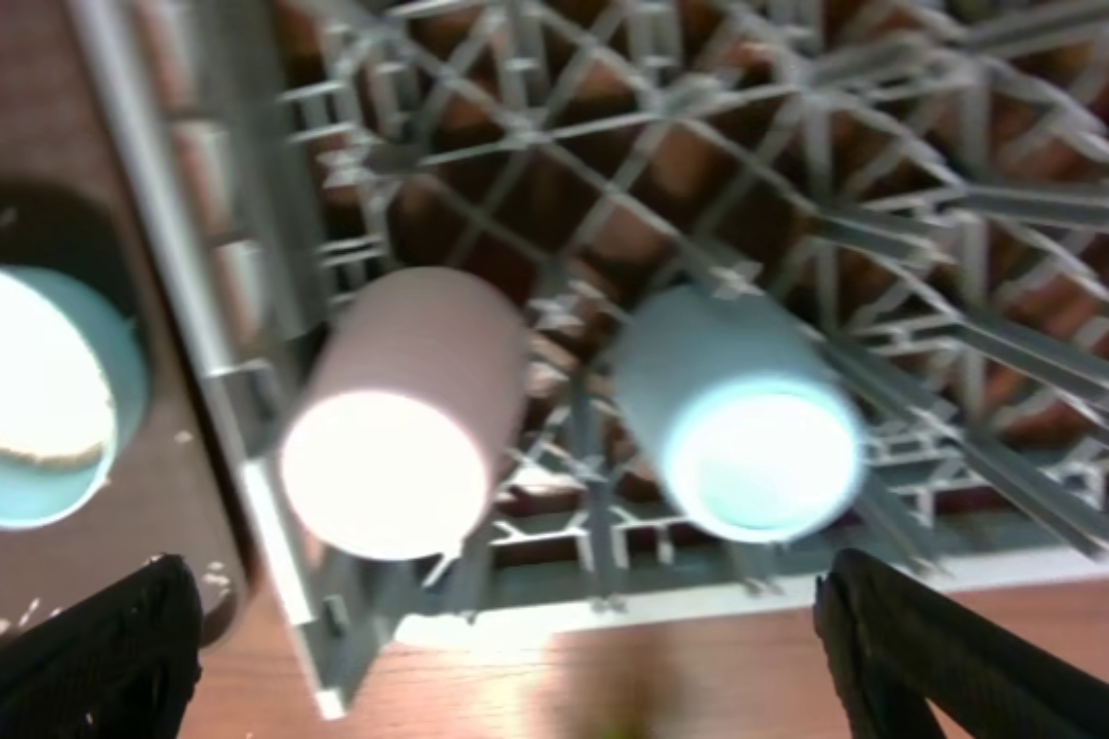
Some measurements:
Question: Tell me whether the pink cup seen at (397, 411) is left or right of the light blue cup seen at (750, 442) in the image.
A: left
B: right
Answer: A

Question: Does the width of the light blue cup seen at (750, 442) fall short of 3 cm?
A: No
B: Yes
Answer: A

